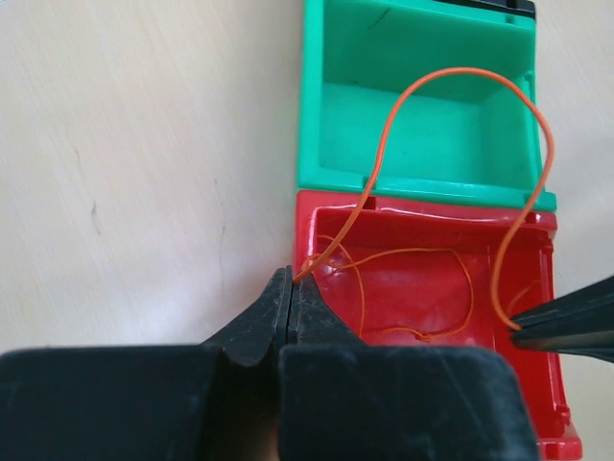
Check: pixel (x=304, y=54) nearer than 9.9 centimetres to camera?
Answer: No.
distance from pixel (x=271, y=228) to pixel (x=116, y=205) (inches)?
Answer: 3.9 inches.
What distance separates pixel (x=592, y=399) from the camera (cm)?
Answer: 27.0 centimetres.
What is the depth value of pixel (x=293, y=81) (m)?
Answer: 0.274 metres.
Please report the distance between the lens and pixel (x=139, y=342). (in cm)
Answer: 22.2 centimetres.
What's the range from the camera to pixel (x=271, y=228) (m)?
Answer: 0.250 metres.
